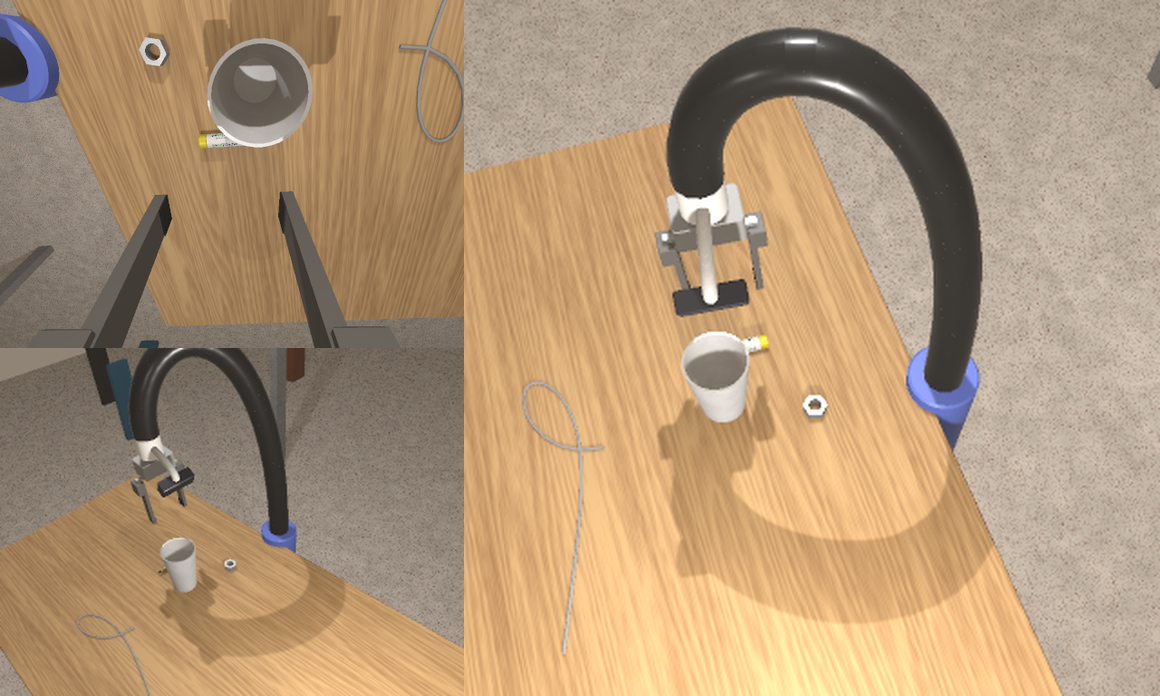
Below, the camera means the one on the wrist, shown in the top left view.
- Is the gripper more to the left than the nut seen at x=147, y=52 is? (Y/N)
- N.
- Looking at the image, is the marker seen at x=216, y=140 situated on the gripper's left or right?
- Left.
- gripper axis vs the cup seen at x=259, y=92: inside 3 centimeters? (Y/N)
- N.
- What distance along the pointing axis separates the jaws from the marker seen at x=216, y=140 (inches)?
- 5.9 inches.
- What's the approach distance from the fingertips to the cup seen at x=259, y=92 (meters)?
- 0.161 meters.
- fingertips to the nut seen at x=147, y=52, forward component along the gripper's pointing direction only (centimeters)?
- 16.2 centimeters.
